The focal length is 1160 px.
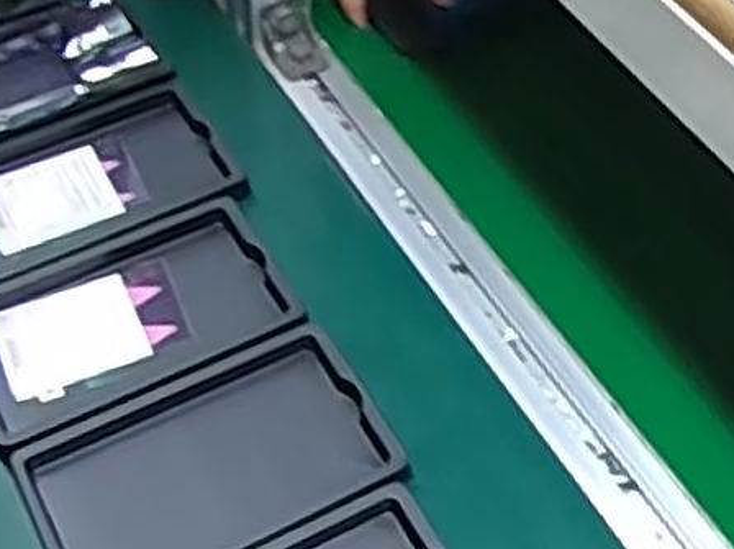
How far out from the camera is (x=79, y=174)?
631 mm

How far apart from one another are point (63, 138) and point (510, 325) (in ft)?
0.86

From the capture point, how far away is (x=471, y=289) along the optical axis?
608mm

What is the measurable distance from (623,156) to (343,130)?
16.0 cm

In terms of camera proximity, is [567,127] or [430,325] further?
[567,127]

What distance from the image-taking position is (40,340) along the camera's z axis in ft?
1.88

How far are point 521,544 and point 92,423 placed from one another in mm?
205

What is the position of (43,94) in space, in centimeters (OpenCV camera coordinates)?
(-18.1, -10.1, 64.8)

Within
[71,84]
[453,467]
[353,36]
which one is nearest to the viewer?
[453,467]

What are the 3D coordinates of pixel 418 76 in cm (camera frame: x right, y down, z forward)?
(3.2, -12.4, 73.0)

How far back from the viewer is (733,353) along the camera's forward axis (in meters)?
0.68

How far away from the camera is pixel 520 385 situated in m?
0.57

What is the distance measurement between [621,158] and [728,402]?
0.16 m

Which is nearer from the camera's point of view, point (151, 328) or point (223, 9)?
point (151, 328)

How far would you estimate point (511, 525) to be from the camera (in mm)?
537

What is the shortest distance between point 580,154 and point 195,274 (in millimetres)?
234

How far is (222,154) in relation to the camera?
2.118 ft

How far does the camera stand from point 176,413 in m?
0.55

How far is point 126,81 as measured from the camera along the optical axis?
661 millimetres

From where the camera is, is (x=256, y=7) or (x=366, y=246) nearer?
(x=366, y=246)

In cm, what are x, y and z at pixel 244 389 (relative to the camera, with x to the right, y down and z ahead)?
(-5.8, 5.5, 55.4)

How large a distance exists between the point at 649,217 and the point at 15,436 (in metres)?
0.36

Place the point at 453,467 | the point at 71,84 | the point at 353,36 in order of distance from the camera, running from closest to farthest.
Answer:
the point at 453,467 < the point at 71,84 < the point at 353,36
